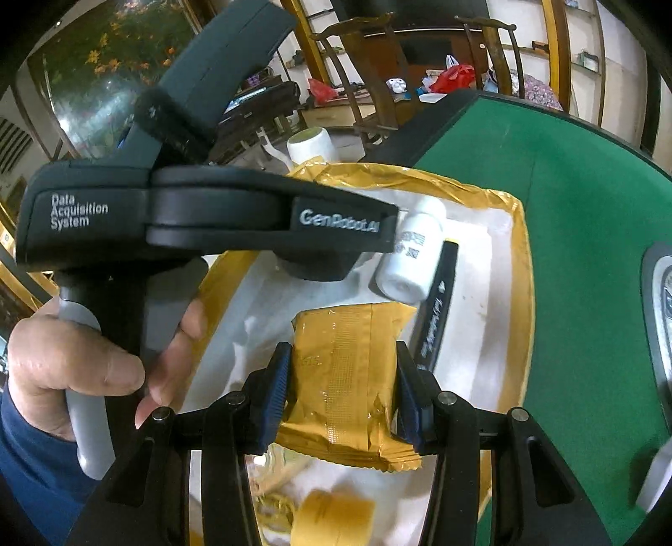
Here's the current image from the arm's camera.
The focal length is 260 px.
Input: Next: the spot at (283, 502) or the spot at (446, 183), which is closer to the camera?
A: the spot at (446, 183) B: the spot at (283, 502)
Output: B
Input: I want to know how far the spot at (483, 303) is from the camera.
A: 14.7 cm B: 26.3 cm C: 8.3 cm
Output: A
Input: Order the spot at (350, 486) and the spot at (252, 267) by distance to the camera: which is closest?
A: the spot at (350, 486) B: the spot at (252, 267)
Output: A
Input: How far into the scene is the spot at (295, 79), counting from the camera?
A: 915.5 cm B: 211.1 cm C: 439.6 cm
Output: B
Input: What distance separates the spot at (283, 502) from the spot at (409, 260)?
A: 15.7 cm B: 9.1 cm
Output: A
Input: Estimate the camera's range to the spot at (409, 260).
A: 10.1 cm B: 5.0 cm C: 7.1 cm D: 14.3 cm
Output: D
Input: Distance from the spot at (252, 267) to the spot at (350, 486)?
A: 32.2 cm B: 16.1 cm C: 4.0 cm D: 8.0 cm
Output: B
